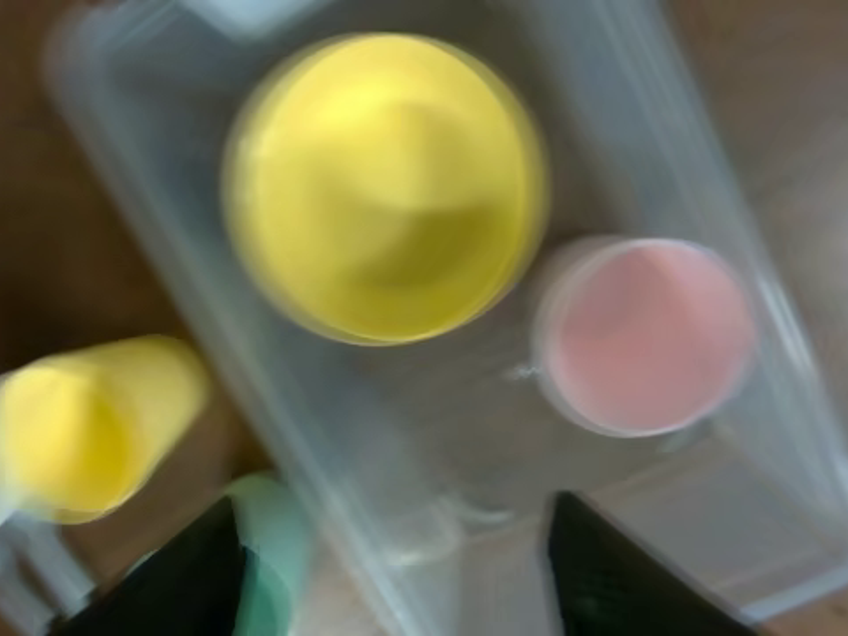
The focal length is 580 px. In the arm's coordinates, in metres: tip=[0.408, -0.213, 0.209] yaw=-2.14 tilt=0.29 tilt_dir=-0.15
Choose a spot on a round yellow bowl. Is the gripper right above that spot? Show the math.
Round yellow bowl: at (387, 188)
Where the gripper would land: (442, 334)
Gap right in the picture ≈ -0.030 m
Gap up in the picture ≈ 0.060 m
Picture right, in the arm's axes = (cos(yaw), sin(yaw)) = (cos(-2.14), sin(-2.14)) = (-0.539, -0.842)
Picture up, in the arm's axes = (-sin(yaw), cos(yaw)) = (0.842, -0.539)
Move = gap right × picture right + gap up × picture up = -0.030 × (-0.539, -0.842) + 0.060 × (0.842, -0.539) = (0.067, -0.007) m
Target = tip + move = (0.408, -0.213) + (0.067, -0.007) = (0.475, -0.220) m
Length of the move = √(0.067² + (-0.007)²) = 0.067 m
Lined up (within 0.02 m)? 0.067 ≥ 0.02, so no
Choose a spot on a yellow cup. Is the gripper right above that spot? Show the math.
Yellow cup: at (92, 412)
Where the gripper would land: (442, 334)
Gap right in the picture ≈ -0.158 m
Gap up in the picture ≈ -0.042 m
Picture right, in the arm's axes = (cos(yaw), sin(yaw)) = (cos(-2.14), sin(-2.14)) = (-0.539, -0.842)
Picture up, in the arm's axes = (-sin(yaw), cos(yaw)) = (0.842, -0.539)
Move = gap right × picture right + gap up × picture up = -0.158 × (-0.539, -0.842) + (-0.042) × (0.842, -0.539) = (0.050, 0.156) m
Target = tip + move = (0.408, -0.213) + (0.050, 0.156) = (0.458, -0.057) m
Length of the move = √(0.050² + 0.156²) = 0.164 m
Lined up (within 0.02 m)? 0.164 ≥ 0.02, so no
